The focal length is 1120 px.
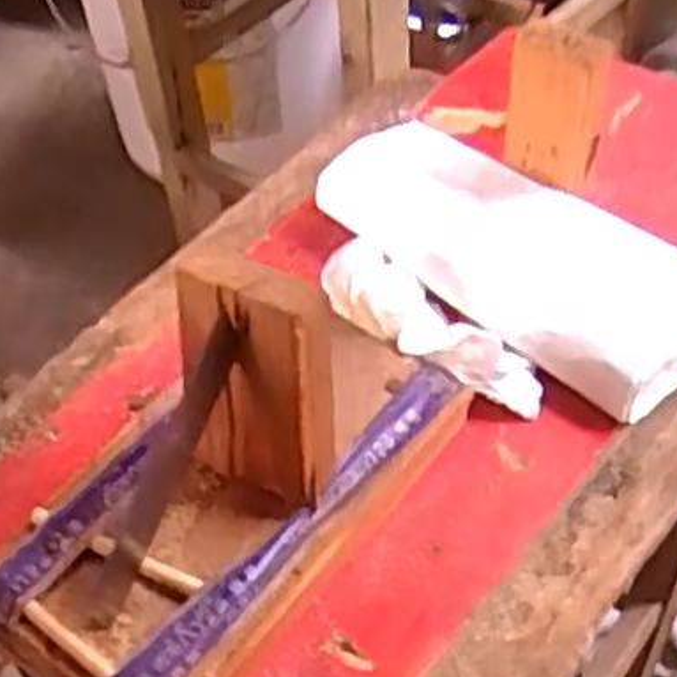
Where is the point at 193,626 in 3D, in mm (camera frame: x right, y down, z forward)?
(-42, 84, 319)

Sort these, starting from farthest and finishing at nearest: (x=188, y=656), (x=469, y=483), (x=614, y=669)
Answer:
(x=614, y=669)
(x=469, y=483)
(x=188, y=656)

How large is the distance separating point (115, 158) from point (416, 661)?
37.68 inches

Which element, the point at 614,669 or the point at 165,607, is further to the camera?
the point at 614,669

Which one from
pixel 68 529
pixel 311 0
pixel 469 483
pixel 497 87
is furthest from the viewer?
pixel 311 0

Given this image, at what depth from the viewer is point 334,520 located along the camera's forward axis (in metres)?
0.344

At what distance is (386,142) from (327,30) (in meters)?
0.615

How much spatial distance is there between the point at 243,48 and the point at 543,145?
647mm

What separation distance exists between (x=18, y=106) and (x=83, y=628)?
43.86 inches

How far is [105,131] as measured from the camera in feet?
4.066

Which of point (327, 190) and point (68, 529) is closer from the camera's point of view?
point (68, 529)

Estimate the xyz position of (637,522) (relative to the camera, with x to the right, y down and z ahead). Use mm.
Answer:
(101, 62, 379)

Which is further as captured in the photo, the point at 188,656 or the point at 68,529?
the point at 68,529

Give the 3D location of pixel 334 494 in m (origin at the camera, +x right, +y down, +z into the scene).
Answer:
(-0.001, 0.049, 0.352)

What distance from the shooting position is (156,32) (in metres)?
0.887

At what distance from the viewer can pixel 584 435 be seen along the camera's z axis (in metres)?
0.392

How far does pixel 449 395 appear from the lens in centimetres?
38.6

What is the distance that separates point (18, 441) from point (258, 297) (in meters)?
0.144

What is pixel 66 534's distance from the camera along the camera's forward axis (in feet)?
1.128

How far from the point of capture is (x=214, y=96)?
1.102 m

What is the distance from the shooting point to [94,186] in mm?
1207

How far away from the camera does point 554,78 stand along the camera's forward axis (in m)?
0.433
